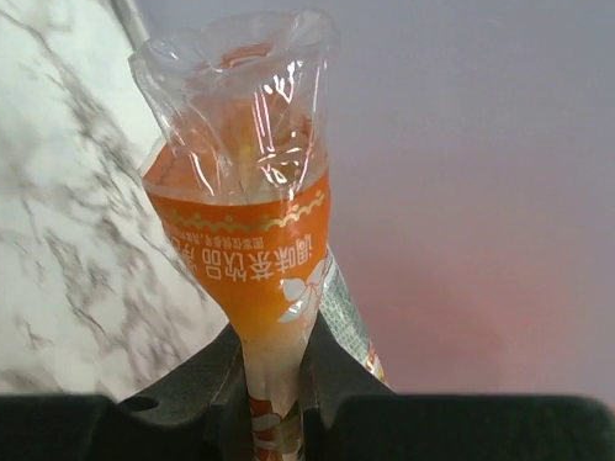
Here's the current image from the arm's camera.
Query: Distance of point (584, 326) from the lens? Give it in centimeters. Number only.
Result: 53
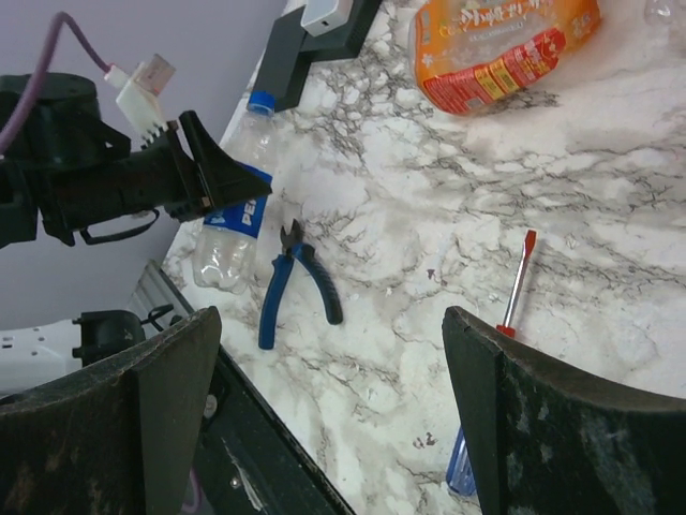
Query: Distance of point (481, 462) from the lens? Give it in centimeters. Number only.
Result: 11
